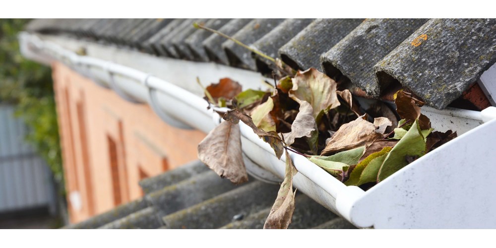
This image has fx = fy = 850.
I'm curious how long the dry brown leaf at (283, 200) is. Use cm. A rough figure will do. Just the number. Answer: 7
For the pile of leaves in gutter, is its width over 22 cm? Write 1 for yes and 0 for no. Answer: 0
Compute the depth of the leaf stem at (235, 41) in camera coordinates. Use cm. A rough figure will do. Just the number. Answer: 102
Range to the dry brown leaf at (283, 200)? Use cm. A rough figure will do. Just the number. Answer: 80
